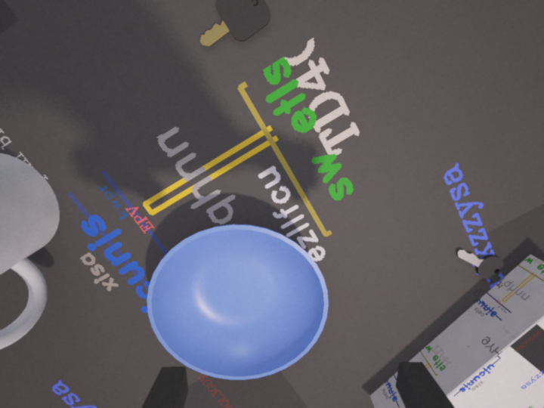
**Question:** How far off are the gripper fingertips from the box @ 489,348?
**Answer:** 0.187 m

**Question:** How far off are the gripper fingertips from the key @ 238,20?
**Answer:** 0.194 m

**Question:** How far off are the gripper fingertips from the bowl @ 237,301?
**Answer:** 0.127 m

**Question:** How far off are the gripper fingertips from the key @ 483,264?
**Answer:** 0.200 m

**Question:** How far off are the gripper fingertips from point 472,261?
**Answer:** 0.193 m

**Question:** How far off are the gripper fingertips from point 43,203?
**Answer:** 0.193 m

